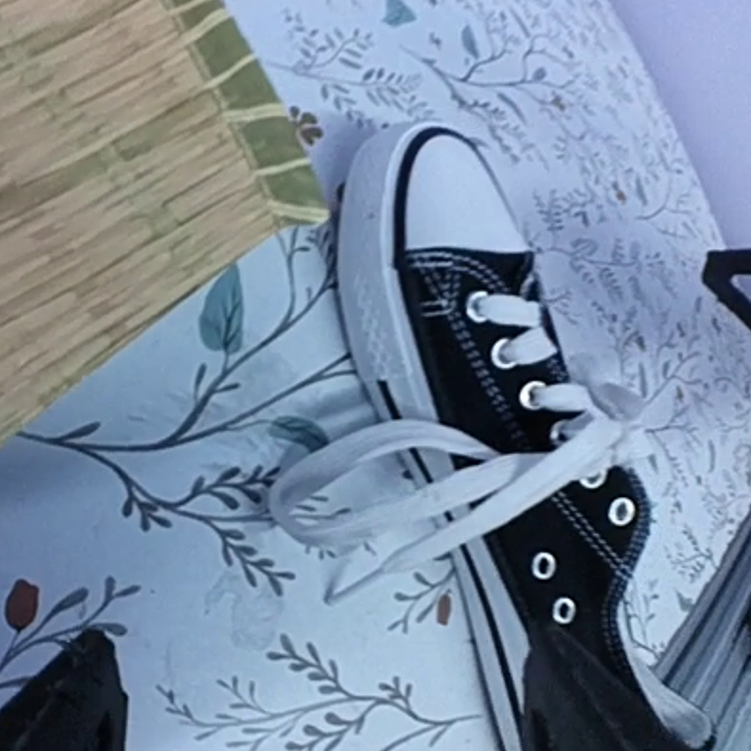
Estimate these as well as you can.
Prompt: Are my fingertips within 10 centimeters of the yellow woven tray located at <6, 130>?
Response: no

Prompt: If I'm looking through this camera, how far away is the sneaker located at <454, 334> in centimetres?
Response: 18.9

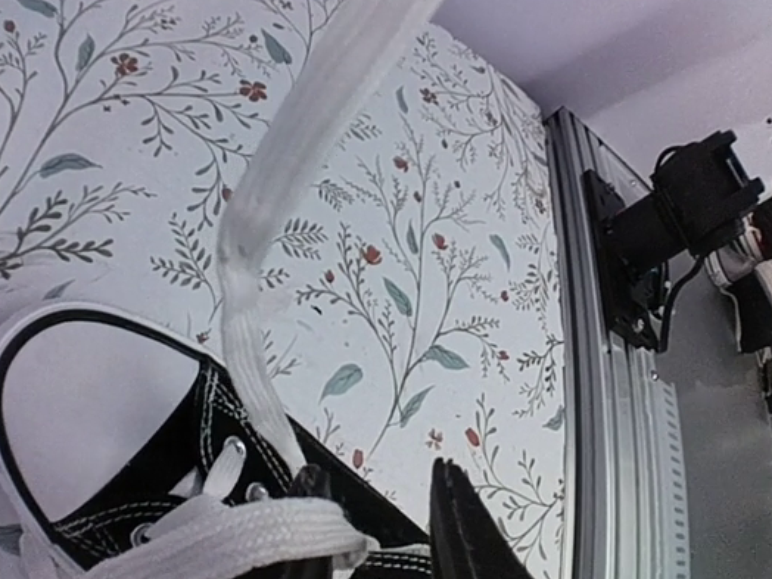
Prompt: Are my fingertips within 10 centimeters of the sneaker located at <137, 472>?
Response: yes

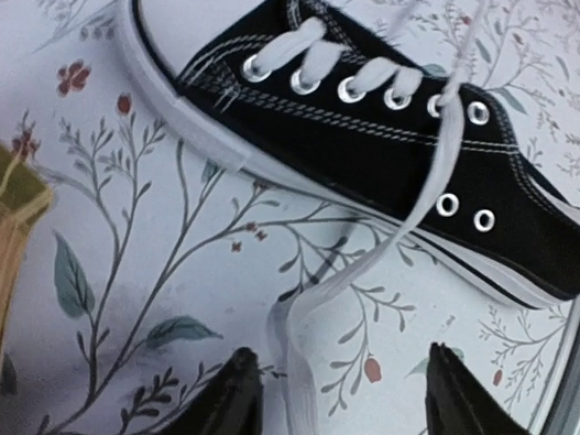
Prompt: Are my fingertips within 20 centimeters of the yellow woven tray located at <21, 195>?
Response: yes

